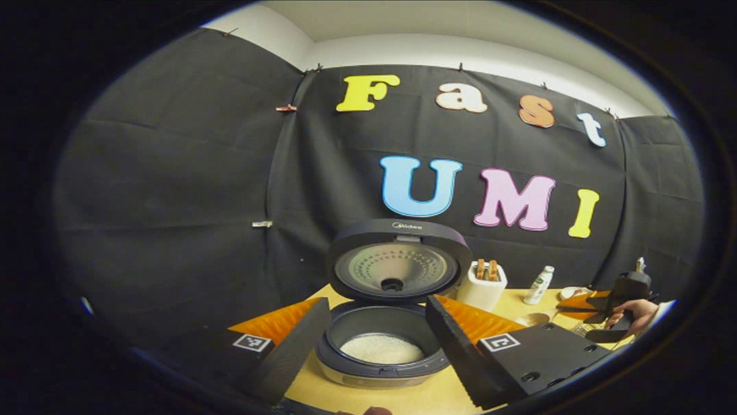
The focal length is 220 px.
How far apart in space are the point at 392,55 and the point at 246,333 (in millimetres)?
1214

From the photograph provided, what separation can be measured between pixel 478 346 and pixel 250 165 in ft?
3.321

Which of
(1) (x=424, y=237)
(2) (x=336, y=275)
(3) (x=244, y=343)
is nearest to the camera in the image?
(3) (x=244, y=343)

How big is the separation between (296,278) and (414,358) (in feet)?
2.760

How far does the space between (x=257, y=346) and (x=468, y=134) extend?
959 mm

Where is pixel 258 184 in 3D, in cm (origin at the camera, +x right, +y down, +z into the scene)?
(-51.1, -12.1, 91.2)

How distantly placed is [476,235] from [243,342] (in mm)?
899

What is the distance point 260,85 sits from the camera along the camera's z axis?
76.0 cm

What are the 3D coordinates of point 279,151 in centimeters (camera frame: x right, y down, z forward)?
(-42.7, -30.8, 95.6)

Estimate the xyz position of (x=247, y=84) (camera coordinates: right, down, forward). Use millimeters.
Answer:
(-534, -609, 700)

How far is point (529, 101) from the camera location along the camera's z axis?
67.0 cm

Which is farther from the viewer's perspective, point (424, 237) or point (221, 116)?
point (221, 116)

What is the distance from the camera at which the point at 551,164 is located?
2.182 ft

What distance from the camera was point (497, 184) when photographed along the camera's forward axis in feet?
2.514

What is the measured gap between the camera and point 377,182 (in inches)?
35.77

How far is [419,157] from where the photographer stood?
33.78 inches

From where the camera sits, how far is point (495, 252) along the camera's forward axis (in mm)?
781

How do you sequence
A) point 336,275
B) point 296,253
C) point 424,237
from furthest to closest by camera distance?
1. point 296,253
2. point 336,275
3. point 424,237

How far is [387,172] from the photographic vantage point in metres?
0.893

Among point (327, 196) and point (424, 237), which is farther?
point (327, 196)

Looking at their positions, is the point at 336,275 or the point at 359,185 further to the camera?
the point at 359,185

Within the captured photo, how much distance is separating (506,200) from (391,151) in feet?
1.756

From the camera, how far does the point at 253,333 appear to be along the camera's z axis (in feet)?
0.264
